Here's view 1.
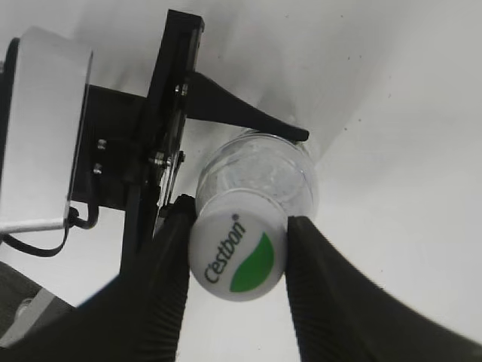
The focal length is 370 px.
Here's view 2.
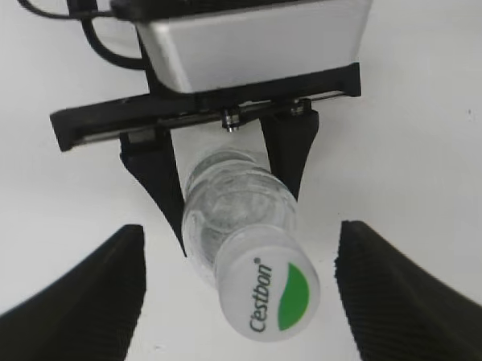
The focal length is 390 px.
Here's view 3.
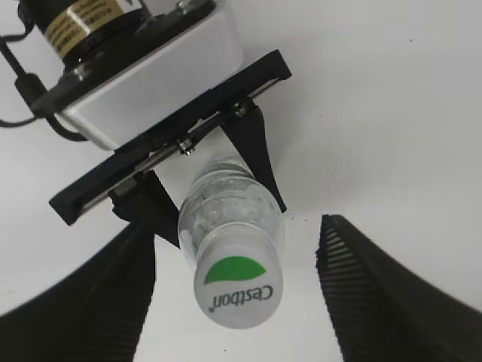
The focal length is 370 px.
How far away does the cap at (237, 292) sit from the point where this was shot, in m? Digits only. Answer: 0.131
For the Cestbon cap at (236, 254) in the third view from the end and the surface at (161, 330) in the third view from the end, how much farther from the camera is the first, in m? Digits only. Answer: 0.026
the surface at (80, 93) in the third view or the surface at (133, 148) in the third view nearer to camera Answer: surface at (80, 93) in the third view
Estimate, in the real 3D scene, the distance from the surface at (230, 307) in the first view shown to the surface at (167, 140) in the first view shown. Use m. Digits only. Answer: 0.177
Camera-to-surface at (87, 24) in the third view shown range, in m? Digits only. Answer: 0.183
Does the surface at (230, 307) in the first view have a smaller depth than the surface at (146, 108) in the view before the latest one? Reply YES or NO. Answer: NO
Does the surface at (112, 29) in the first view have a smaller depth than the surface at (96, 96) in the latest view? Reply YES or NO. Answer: NO
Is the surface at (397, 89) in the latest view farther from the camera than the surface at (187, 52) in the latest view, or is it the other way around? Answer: surface at (397, 89) in the latest view
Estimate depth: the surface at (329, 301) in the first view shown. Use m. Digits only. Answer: 0.074
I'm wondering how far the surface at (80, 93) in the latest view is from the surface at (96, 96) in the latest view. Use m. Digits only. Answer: 0.006
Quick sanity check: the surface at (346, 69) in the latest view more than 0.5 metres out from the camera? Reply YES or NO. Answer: NO
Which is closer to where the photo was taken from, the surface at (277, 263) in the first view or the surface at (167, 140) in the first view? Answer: surface at (277, 263) in the first view
